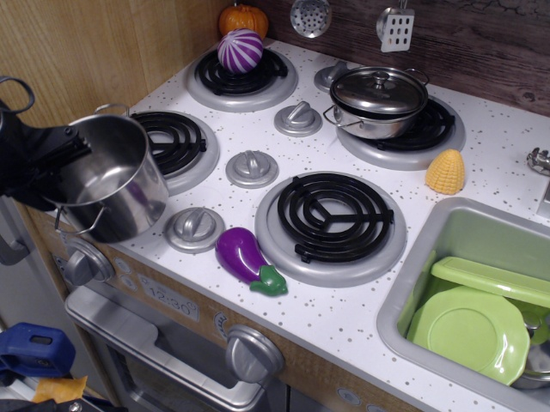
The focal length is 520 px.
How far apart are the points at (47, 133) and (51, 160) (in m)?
0.02
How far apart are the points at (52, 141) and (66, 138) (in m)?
0.01
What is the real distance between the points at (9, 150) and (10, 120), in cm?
3.0
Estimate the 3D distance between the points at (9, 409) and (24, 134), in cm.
21.1
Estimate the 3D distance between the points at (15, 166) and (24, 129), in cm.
3.4
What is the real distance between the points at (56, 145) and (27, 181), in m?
0.05
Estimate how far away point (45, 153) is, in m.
0.38
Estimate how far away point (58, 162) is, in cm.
40.5
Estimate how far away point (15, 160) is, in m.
0.37
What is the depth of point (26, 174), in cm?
40.0
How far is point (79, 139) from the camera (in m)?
0.40
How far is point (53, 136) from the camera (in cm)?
38.9
